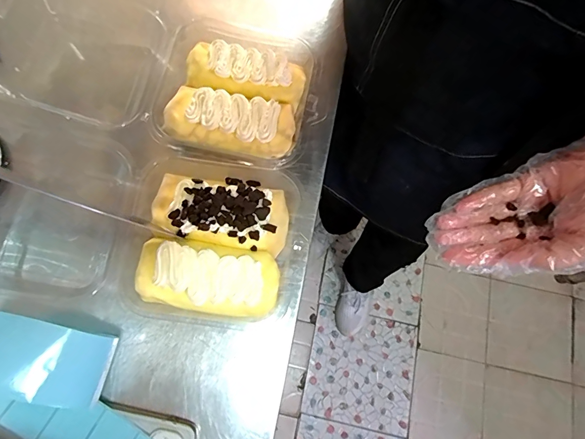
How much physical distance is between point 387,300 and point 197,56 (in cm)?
95.5

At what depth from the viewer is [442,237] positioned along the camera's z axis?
0.320 metres

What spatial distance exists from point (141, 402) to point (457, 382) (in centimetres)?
104.8

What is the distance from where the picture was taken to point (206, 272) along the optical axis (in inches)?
10.98

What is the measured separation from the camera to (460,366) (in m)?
1.111

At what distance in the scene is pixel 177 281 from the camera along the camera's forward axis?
10.80 inches

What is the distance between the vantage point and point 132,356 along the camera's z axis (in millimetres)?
298

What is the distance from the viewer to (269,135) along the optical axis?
1.050 ft

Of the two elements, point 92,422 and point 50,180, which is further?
point 50,180

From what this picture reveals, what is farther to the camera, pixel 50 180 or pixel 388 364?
pixel 388 364

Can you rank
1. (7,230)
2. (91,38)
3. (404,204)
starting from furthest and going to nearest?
(404,204), (91,38), (7,230)

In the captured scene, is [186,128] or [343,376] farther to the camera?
[343,376]

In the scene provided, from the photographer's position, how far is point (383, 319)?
3.639 feet

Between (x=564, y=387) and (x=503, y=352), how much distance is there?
0.179 m

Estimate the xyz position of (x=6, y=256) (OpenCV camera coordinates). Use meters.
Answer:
(-0.252, 0.032, 0.303)

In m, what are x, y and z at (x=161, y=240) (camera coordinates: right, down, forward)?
(-0.110, 0.018, 0.297)

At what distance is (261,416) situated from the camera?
299mm

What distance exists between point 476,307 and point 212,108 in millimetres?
1095

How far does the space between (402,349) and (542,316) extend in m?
0.446

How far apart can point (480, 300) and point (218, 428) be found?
1064mm

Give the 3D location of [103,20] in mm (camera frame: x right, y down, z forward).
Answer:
(-204, -214, 379)

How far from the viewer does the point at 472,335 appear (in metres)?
1.134

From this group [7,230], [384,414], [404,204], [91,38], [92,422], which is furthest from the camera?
[384,414]
